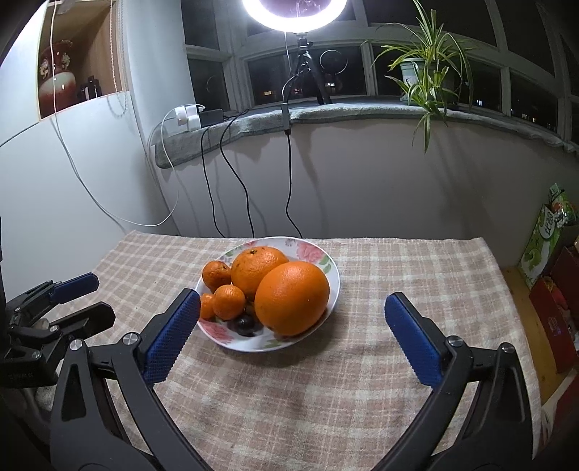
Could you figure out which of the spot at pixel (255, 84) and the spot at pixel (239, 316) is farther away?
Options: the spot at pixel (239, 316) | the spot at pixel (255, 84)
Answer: the spot at pixel (255, 84)
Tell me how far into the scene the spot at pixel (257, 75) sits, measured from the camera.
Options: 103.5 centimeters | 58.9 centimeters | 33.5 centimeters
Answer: 103.5 centimeters
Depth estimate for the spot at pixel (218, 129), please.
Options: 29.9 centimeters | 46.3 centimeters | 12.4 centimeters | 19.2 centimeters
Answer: 46.3 centimeters
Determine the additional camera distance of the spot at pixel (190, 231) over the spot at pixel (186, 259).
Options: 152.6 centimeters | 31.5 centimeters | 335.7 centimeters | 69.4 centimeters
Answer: 31.5 centimeters
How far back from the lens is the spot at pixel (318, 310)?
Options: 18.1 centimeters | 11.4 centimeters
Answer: 18.1 centimeters
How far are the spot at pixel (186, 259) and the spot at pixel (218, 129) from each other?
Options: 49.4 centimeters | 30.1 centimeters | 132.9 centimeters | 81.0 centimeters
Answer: 30.1 centimeters
